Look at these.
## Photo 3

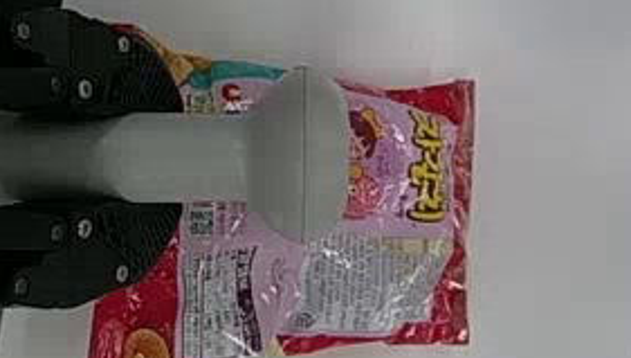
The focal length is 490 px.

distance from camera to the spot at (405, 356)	34.9 cm.
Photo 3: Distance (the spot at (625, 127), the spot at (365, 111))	32.9 cm.
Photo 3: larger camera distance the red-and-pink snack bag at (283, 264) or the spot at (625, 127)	The spot at (625, 127).
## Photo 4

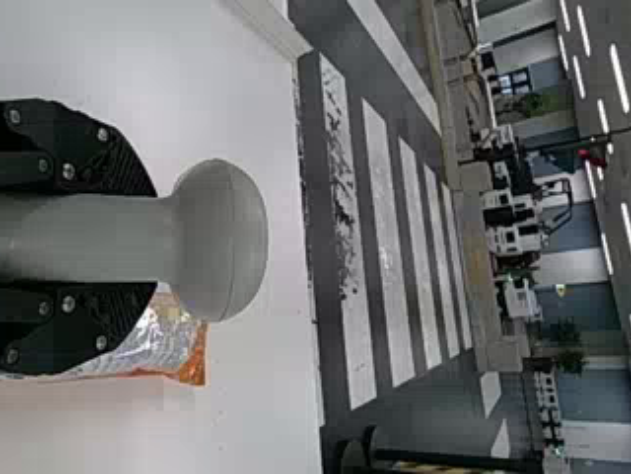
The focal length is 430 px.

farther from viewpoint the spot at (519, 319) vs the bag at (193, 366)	The spot at (519, 319).
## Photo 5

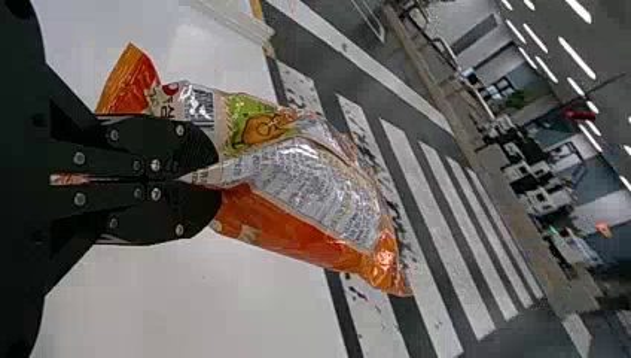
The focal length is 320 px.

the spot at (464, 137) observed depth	627.6 cm.
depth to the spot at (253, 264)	41.7 cm.
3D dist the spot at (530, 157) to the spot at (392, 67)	581.8 cm.
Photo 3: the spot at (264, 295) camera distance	25.6 cm.
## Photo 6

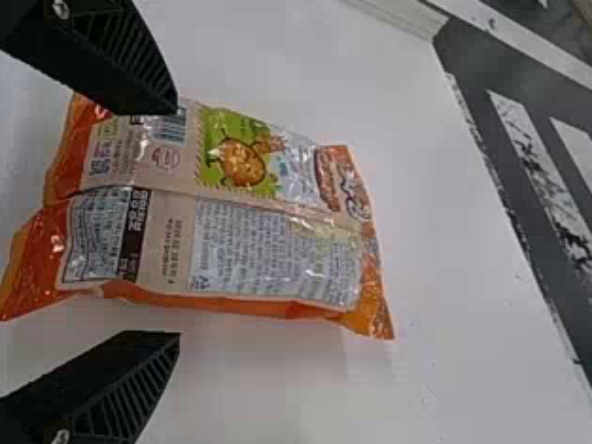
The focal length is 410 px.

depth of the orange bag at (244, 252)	24.1 cm.
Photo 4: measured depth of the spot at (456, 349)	512.1 cm.
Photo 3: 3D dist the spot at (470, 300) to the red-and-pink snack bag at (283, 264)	18.2 cm.
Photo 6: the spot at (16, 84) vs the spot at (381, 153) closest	The spot at (16, 84).
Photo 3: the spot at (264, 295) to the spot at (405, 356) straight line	14.5 cm.
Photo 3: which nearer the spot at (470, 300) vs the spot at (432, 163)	The spot at (432, 163).
